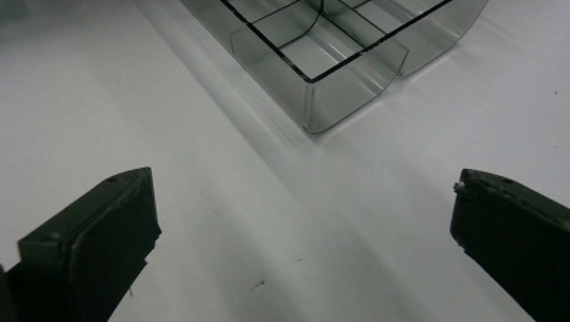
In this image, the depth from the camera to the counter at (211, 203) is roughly 13.9 cm.
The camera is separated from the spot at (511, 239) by 7.4 cm.
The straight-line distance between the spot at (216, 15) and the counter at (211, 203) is 9.3 cm.
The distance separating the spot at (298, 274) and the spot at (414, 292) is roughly 4.5 cm.
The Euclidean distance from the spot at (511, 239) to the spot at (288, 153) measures 9.5 cm.
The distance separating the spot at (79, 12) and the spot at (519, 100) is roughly 27.3 cm.
